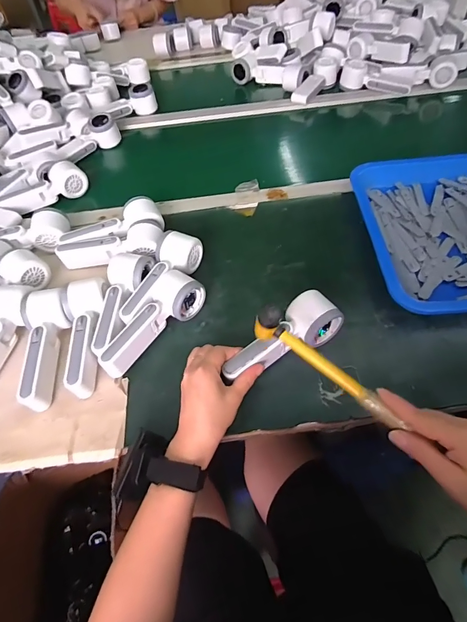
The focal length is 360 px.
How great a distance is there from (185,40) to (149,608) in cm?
137.8

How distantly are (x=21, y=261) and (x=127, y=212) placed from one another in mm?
177

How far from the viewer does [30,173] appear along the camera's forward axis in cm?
70.6

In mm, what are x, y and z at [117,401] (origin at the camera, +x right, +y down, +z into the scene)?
(-145, 113, 445)

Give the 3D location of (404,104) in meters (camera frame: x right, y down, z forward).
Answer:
(0.418, -0.506, 0.876)

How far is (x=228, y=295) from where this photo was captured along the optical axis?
0.537 meters

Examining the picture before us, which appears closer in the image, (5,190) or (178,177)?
(5,190)

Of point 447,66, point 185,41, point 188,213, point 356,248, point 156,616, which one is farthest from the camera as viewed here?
point 185,41

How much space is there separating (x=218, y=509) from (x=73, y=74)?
1.043 meters

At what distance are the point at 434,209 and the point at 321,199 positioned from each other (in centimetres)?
18.4

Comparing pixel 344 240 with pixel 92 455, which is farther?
pixel 344 240

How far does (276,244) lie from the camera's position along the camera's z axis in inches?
23.60

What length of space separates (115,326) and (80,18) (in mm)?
1373

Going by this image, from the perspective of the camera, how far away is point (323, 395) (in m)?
0.433

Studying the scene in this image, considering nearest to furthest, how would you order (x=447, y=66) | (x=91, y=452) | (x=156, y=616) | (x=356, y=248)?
(x=156, y=616) < (x=91, y=452) < (x=356, y=248) < (x=447, y=66)

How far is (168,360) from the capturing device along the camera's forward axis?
0.477 metres

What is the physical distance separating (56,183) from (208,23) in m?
0.836

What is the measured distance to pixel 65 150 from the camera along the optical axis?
0.762 metres

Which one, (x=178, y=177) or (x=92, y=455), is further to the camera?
(x=178, y=177)

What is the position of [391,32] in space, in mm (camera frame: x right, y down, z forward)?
(396, -698, 896)

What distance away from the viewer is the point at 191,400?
0.381 m

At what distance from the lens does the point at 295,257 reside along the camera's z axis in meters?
0.575

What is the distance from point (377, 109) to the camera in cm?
91.0
